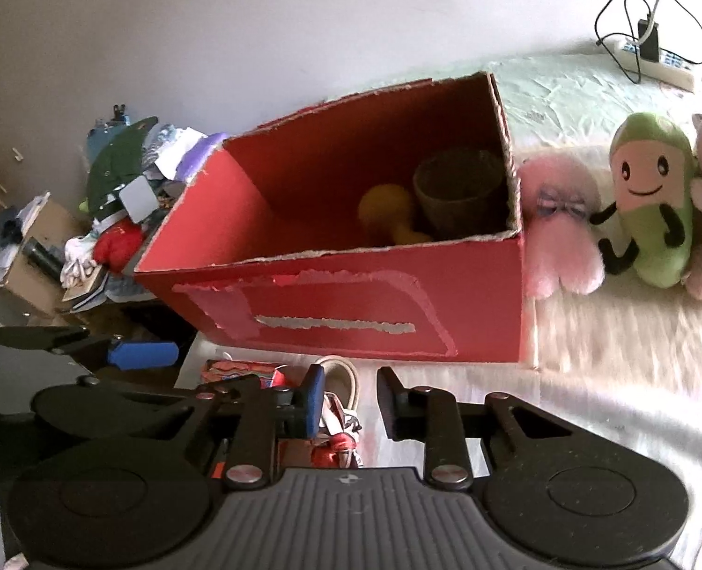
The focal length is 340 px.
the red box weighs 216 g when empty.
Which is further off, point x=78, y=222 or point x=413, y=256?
Point x=78, y=222

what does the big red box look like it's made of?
cardboard

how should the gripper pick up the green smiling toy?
close gently around its body, since it looks soft and could get squashed.

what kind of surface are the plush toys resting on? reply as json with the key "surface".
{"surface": "a pale cloth-covered surface"}

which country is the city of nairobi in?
nairobi is in kenya.

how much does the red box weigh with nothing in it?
it weighs 216 g when empty.

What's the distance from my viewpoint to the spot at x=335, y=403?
~0.217 meters

